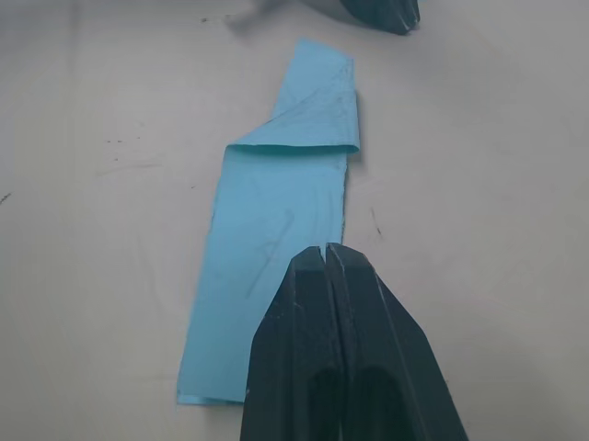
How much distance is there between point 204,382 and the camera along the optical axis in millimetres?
91

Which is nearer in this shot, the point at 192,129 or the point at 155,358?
the point at 155,358

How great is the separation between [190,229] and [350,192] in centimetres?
5.9

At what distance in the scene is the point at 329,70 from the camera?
155 mm

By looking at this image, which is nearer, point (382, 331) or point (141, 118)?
point (382, 331)

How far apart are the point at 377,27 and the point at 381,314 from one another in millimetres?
179

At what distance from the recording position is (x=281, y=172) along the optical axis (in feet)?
0.411

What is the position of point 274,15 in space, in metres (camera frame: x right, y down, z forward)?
(-0.011, -0.114, 0.199)

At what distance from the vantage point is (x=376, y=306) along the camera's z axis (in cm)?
6.8

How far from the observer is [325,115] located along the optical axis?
5.38 inches

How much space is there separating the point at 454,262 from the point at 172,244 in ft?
0.313

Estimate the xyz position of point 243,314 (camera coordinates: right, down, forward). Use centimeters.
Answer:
(-1.4, 2.6, 9.8)

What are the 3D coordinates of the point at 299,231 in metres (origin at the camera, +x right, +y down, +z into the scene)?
(0.002, 0.004, 0.112)

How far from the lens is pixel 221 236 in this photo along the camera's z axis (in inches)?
4.51

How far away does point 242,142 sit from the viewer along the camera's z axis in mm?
132

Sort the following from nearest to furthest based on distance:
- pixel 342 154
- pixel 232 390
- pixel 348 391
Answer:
pixel 348 391, pixel 232 390, pixel 342 154

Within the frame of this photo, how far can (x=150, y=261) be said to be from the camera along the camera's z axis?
123 millimetres

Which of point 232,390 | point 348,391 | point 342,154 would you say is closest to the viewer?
point 348,391

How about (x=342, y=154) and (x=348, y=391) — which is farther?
(x=342, y=154)

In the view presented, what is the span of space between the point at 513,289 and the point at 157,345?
0.111 m

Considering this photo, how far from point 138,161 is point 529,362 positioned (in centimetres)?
15.6

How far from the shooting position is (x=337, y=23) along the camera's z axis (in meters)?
0.201
